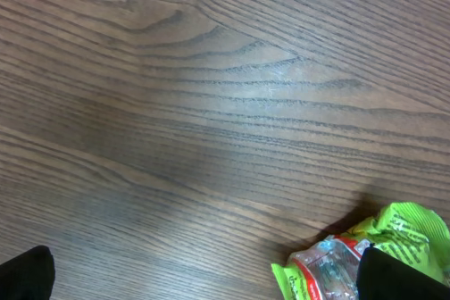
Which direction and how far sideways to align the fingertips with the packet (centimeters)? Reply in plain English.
15.4 cm right.
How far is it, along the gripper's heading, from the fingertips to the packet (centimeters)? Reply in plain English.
9.9 cm forward.
